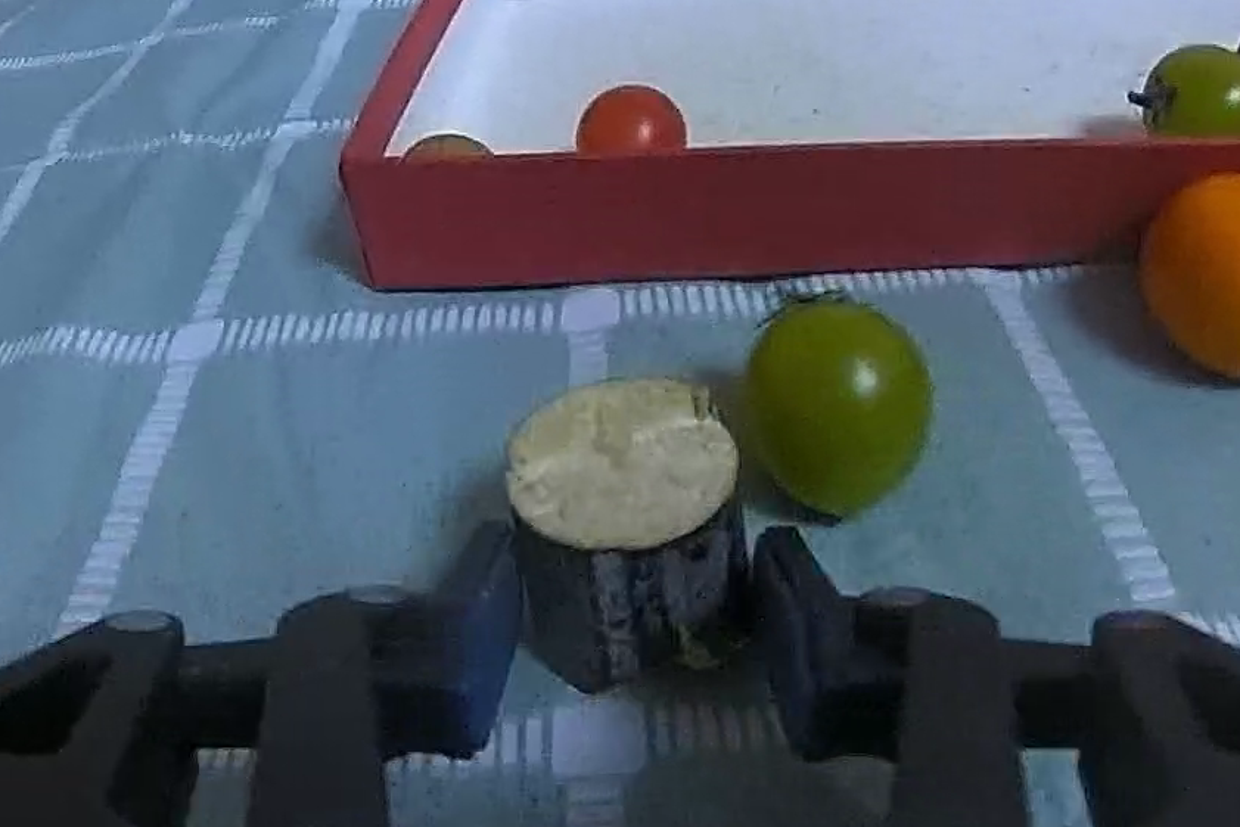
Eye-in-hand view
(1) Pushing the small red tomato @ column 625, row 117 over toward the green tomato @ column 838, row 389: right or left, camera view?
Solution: right
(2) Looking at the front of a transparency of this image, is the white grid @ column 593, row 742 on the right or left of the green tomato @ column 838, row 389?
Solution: left
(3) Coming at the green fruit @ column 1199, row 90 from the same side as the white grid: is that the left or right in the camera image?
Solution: left
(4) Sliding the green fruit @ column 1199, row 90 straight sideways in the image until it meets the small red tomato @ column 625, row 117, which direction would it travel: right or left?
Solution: left
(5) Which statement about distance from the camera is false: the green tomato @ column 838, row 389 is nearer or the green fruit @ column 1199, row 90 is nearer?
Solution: the green fruit is nearer
